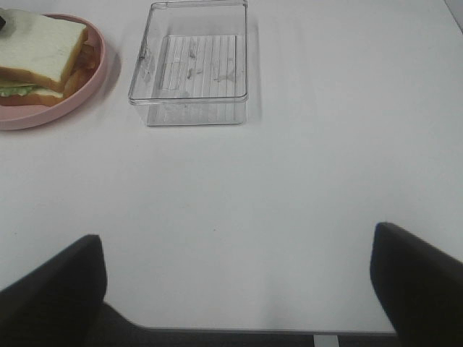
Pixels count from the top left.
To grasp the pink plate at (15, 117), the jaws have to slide left.
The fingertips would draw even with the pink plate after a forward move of thirteen inches.
